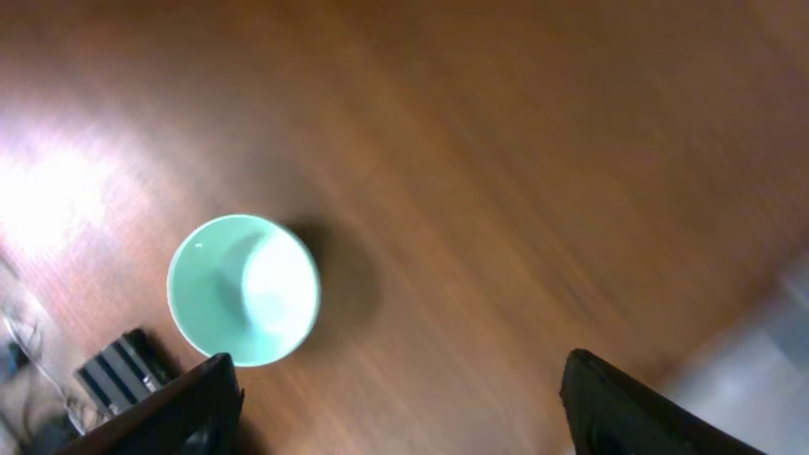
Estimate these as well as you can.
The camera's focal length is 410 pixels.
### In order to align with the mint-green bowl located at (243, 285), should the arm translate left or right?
left

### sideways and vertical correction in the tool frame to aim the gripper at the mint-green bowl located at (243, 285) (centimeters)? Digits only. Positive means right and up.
[-14.7, -13.6]

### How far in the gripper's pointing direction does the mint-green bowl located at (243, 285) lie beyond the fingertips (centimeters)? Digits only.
23.8

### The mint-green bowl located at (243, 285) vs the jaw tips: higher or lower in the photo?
higher

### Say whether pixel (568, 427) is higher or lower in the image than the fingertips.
lower

